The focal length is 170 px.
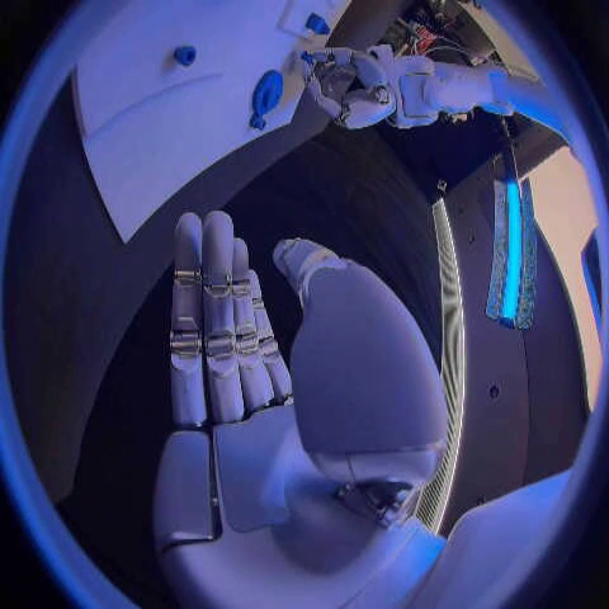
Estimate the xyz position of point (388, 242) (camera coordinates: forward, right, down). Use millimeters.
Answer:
(1278, 738, -407)

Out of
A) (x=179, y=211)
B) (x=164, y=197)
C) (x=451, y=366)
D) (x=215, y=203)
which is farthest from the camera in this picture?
(x=451, y=366)

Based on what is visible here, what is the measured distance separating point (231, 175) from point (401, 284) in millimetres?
1362

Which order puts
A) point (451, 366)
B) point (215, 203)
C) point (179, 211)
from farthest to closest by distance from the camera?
point (451, 366), point (215, 203), point (179, 211)

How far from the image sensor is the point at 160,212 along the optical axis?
17.6 cm

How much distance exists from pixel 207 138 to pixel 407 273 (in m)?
1.609

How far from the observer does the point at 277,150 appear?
381 millimetres

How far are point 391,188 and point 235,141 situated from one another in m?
1.988

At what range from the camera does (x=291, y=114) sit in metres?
0.298

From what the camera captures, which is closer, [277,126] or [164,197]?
[164,197]

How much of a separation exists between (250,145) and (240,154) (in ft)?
0.093

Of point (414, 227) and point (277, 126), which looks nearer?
point (277, 126)

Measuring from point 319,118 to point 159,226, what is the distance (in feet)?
1.861

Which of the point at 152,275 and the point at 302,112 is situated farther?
the point at 302,112

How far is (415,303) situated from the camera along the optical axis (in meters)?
1.315

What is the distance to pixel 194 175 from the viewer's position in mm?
181

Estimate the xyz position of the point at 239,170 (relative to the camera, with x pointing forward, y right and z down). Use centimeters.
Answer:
(29.9, -12.6, -22.0)

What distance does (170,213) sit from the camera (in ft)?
0.648

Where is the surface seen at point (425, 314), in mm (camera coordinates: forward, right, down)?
(1395, 1217, 79)

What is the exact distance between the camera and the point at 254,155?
0.311m

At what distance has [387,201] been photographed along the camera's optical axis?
1462 millimetres

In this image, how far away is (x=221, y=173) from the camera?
25.5 cm

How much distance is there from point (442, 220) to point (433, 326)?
6.320ft
